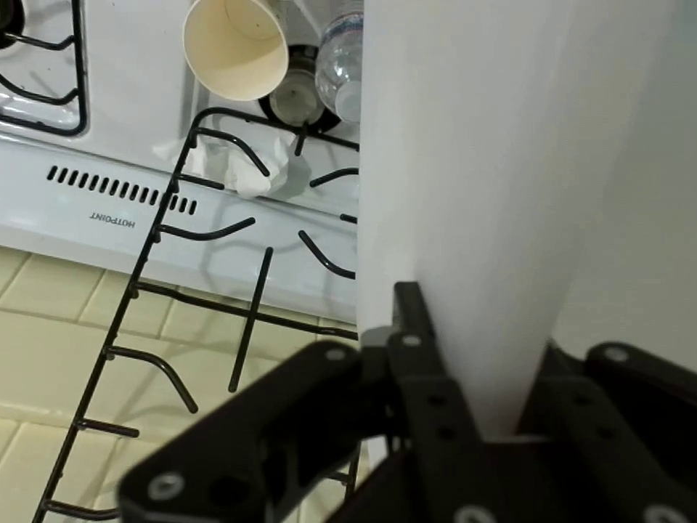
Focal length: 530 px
the spot at pixel <378, 351> distance from lens - 5.2 inches.
the spot at pixel <123, 105> depth value - 22.0 inches.
the spot at pixel <173, 478> z distance from camera - 3.3 inches.
